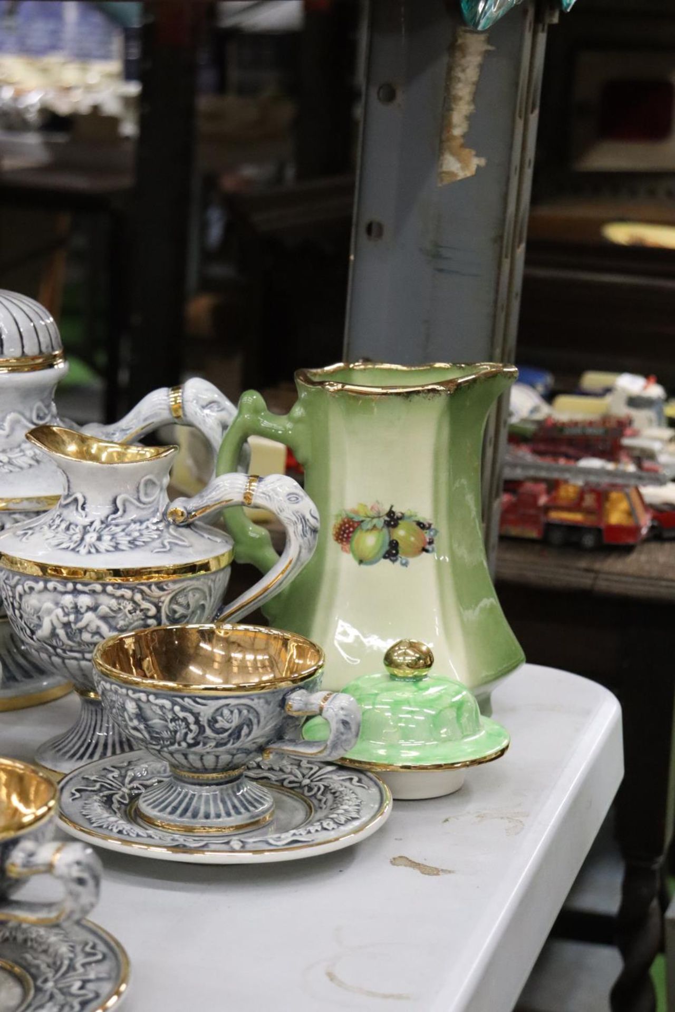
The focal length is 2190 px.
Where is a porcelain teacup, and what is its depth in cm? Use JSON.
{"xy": [217, 714], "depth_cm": 96.3}
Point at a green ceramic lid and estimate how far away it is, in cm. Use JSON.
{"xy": [416, 717], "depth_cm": 106.1}
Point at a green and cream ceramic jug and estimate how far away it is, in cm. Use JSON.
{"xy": [388, 517], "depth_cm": 113.0}
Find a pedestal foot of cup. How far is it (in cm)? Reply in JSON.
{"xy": [206, 805], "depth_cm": 99.9}
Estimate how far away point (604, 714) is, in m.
1.217
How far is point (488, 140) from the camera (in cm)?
125.2
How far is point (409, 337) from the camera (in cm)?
131.0
